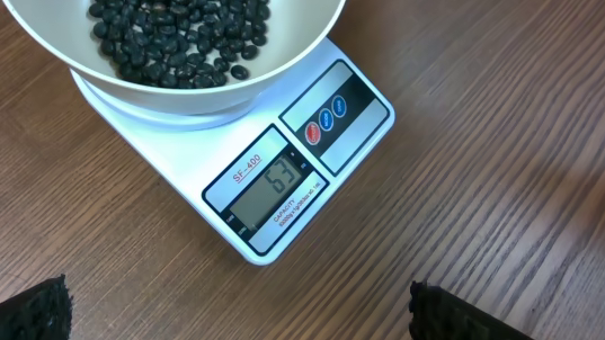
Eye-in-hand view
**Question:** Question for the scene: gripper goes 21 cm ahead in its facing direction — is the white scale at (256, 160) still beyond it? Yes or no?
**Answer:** no

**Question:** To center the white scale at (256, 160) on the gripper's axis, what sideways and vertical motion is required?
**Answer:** 0.5 cm to the right and 2.4 cm down

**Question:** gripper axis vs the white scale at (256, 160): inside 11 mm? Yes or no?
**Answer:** no

